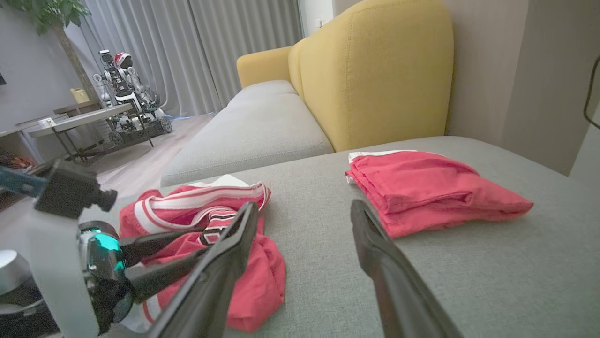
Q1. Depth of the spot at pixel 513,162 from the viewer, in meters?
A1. approximately 0.388 m

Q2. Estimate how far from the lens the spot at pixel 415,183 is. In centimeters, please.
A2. approximately 28.7 cm

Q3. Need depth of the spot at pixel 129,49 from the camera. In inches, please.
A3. approximately 129.1 in

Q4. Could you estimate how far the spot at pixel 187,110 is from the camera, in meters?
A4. approximately 3.760 m

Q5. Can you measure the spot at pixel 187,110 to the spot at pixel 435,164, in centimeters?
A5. approximately 417.9 cm

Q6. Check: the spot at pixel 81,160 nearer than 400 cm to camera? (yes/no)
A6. yes

